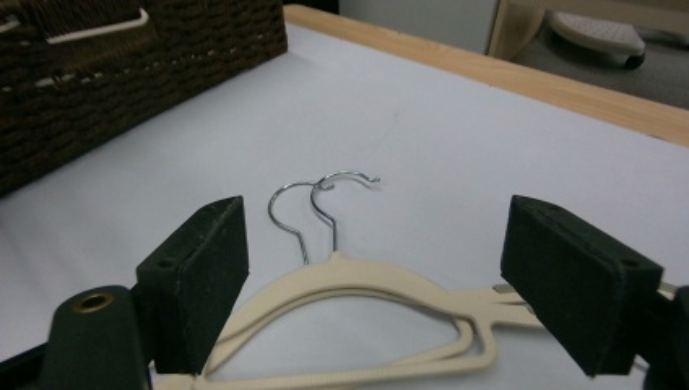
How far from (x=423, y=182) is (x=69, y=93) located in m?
0.291

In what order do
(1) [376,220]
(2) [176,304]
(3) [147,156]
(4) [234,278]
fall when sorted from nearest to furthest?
(2) [176,304] → (4) [234,278] → (1) [376,220] → (3) [147,156]

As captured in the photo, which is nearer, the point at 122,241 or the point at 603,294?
the point at 603,294

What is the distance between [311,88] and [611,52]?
1637 mm

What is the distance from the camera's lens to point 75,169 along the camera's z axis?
0.302 metres

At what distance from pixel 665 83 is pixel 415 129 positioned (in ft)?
5.373

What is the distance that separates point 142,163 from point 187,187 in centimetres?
6.0

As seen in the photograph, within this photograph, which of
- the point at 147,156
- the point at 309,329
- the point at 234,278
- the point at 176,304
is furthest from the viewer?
the point at 147,156

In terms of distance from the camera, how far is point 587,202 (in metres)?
0.243

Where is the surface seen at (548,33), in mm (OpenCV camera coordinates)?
(1005, -794, 1722)

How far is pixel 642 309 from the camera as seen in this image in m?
0.065

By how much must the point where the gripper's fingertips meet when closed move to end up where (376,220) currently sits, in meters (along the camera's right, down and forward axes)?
(0.014, 0.011, 0.133)

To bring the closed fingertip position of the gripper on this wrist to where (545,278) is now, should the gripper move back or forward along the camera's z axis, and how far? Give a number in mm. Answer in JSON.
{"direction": "back", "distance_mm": 30}

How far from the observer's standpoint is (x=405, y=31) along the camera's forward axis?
1492 millimetres

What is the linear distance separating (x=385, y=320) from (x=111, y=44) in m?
0.304

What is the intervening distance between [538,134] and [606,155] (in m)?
0.051

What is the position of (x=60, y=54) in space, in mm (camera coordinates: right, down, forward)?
(-216, -107, 267)

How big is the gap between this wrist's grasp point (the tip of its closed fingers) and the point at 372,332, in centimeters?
10.5

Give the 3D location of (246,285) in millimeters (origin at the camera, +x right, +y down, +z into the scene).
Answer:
(-60, 56, 218)

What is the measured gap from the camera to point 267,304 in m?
0.205

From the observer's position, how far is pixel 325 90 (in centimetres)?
36.7

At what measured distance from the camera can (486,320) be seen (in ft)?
0.625

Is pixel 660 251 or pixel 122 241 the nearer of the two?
pixel 660 251

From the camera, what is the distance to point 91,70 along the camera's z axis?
287 millimetres

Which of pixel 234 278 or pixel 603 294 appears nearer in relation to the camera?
pixel 603 294

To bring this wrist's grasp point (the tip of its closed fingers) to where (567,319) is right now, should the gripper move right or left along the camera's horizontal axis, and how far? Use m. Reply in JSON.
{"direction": "right", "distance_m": 0.040}

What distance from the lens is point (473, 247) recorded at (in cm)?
22.4
